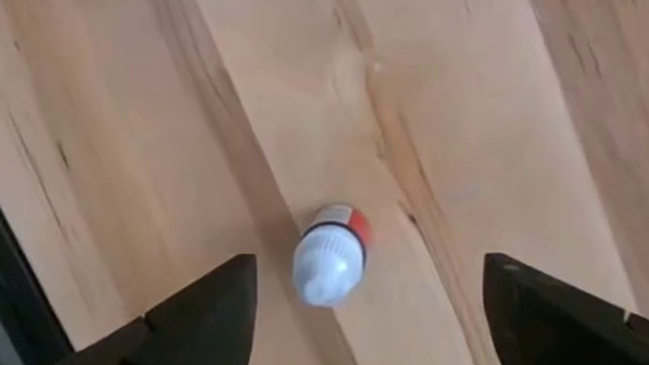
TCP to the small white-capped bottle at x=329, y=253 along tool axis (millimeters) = 7
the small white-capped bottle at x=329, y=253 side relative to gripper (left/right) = left
